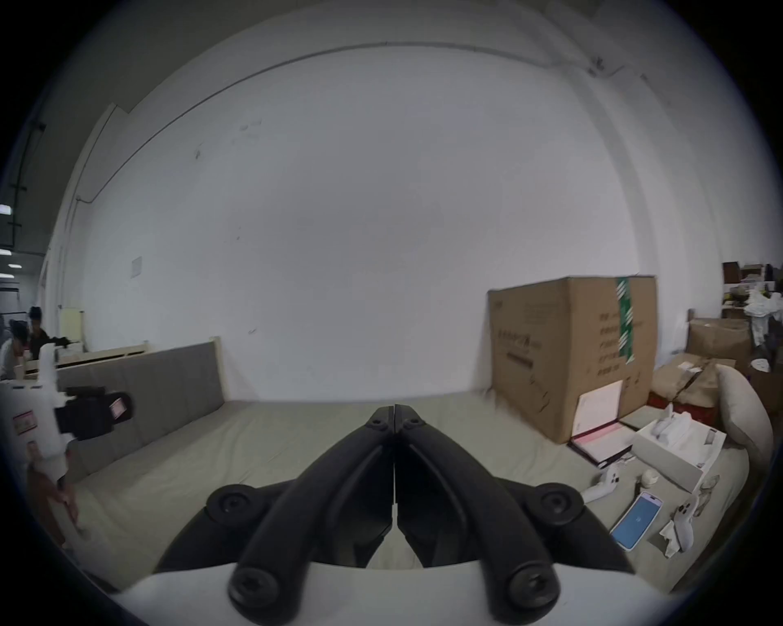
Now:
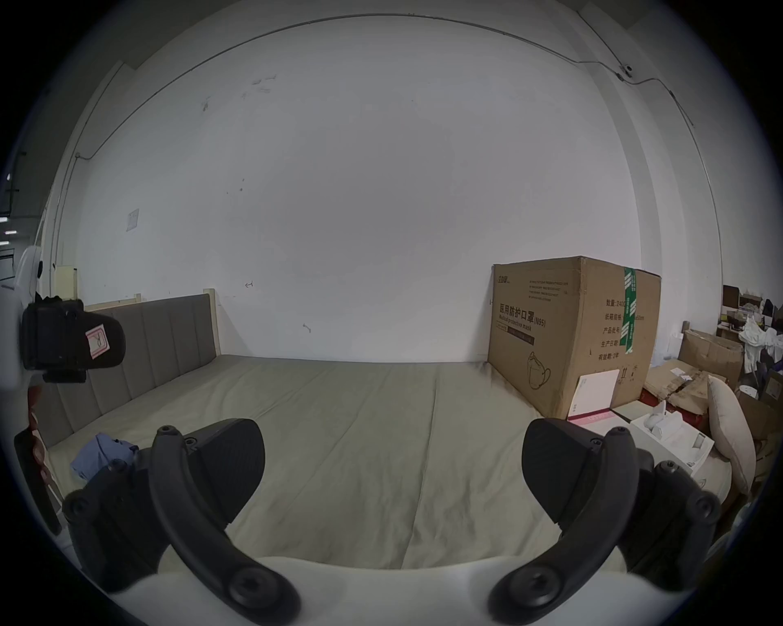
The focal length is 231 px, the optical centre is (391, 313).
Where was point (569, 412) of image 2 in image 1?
[573, 432]
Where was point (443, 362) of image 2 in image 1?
[447, 393]
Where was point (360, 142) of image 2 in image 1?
[346, 185]
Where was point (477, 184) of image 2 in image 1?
[463, 213]
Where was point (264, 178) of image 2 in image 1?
[258, 226]
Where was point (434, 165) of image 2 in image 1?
[418, 199]
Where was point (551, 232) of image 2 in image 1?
[542, 249]
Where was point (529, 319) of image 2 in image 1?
[525, 344]
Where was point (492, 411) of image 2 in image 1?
[496, 439]
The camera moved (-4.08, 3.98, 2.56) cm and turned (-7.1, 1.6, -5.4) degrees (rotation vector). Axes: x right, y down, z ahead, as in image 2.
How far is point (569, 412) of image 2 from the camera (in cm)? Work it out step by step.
Same point in image 1: (573, 432)
Lens distortion: too large to triangulate
Depth ≈ 52.8 cm
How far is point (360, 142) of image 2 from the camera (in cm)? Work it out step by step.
Same point in image 1: (346, 185)
Lens distortion: too large to triangulate
Depth ≈ 97.7 cm
